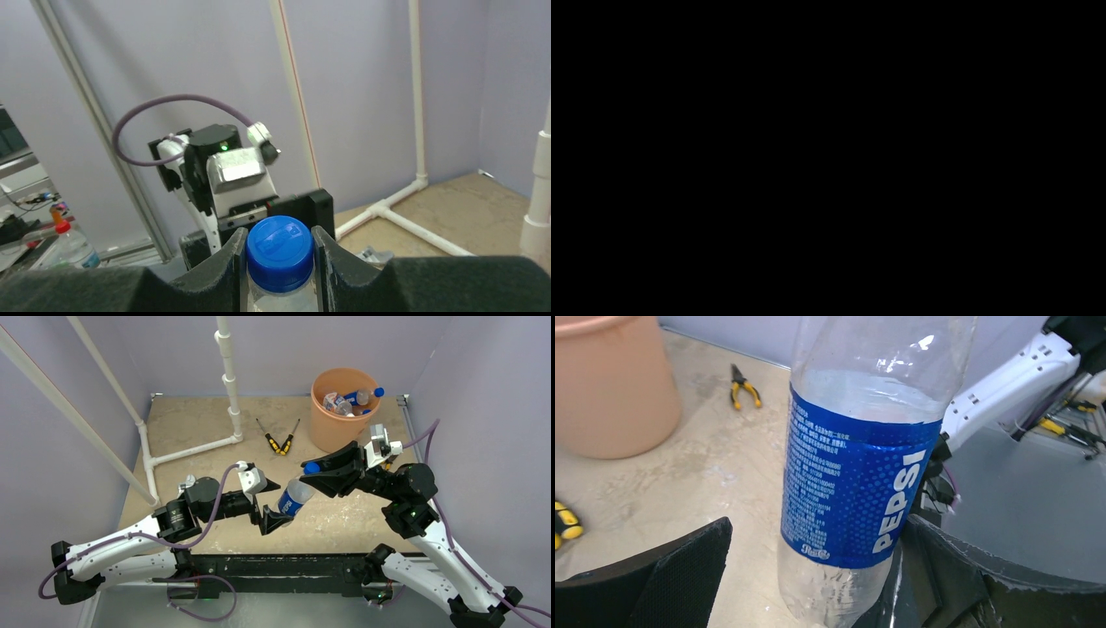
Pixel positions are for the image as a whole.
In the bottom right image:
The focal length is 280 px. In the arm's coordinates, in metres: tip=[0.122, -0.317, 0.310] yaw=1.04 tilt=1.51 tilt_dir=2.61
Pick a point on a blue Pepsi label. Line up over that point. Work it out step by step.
Blue Pepsi label: at (860, 479)
Spot straight below the gripper: (820, 519)
Offset right in the picture ≈ 0.010 m
Offset up in the picture ≈ -0.013 m, ignoring height (the point only appears above the landing spot because of the viewpoint)
Picture right, in the arm's axes = (cos(yaw), sin(yaw)) = (cos(1.04), sin(1.04)) = (0.506, 0.862)
Picture up, in the arm's axes = (-sin(yaw), cos(yaw)) = (-0.862, 0.506)
Move = offset right * picture right + offset up * picture up = 0.010 * (0.506, 0.862) + (-0.013) * (-0.862, 0.506) = (0.016, 0.002) m
Target = tip + move = (0.122, -0.317) + (0.016, 0.002) = (0.138, -0.315) m
Distance to move = sqrt(0.016^2 + 0.002^2) = 0.016 m
Lined up before moving (within 0.02 m)? 0.016 < 0.02, so yes
